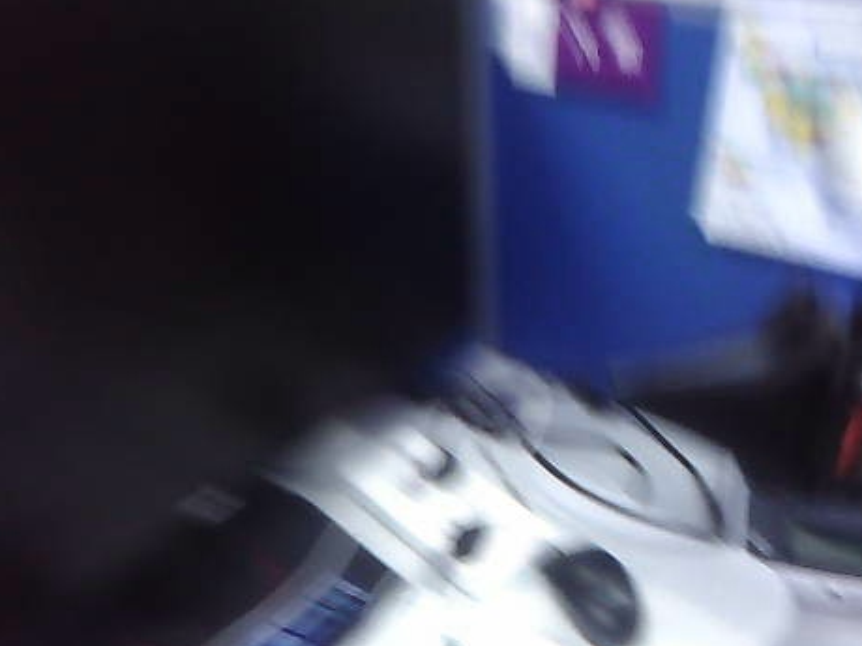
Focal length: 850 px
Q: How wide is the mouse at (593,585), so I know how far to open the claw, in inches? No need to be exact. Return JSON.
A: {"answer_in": 2}
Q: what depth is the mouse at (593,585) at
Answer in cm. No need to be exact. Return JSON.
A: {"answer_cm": 68}
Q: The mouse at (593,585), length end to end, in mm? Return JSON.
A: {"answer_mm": 87}
